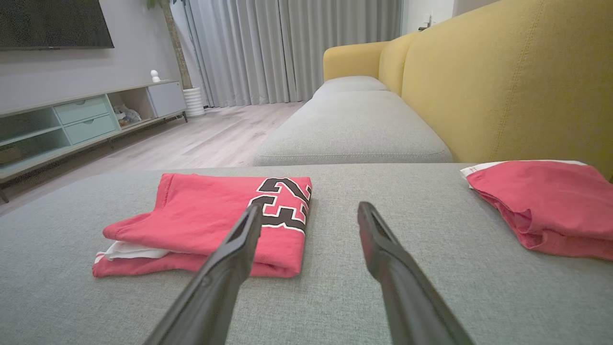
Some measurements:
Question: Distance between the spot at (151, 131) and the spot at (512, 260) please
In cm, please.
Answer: 325.9cm

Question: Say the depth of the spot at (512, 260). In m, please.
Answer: 0.211m

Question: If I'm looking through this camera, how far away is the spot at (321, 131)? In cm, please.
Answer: 70.0cm

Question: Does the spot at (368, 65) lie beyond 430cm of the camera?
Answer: no

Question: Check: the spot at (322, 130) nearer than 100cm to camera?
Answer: yes

